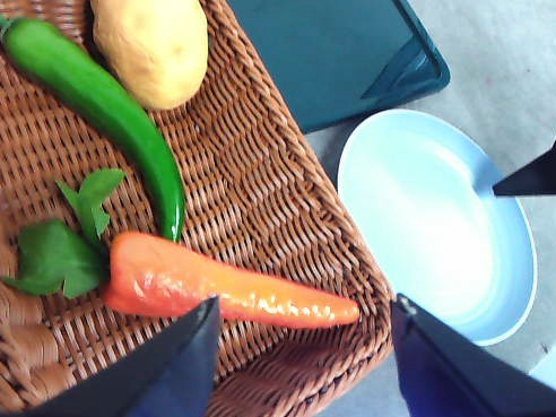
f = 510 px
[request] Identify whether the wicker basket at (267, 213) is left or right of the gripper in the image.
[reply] left
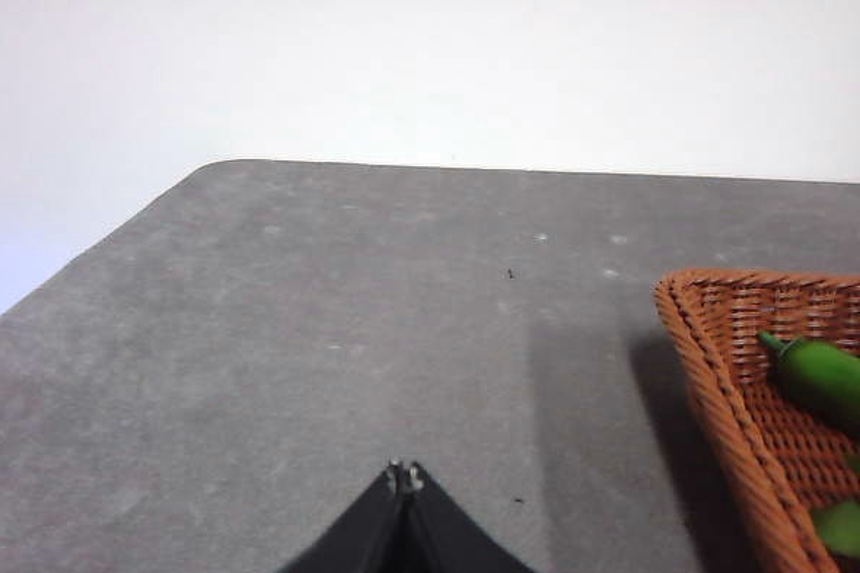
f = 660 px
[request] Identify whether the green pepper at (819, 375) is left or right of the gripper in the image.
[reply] right
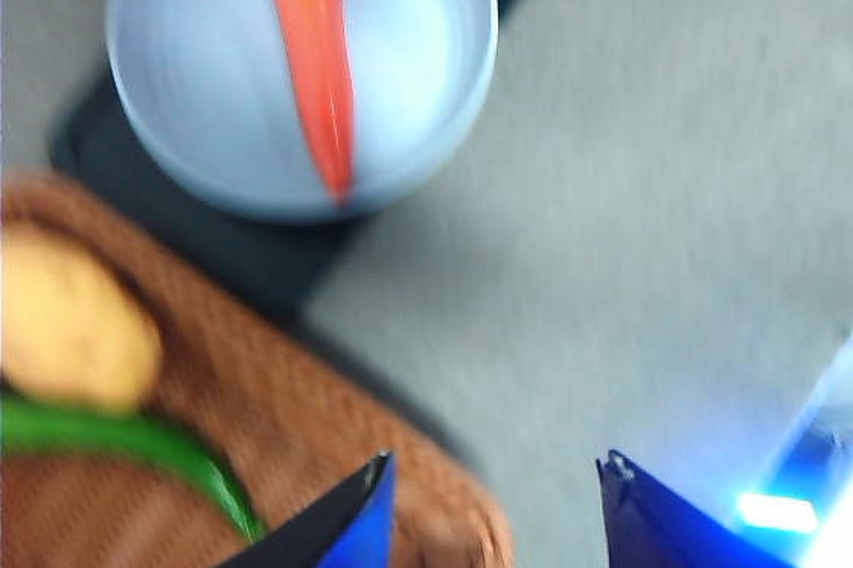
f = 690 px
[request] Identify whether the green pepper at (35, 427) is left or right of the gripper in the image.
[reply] left
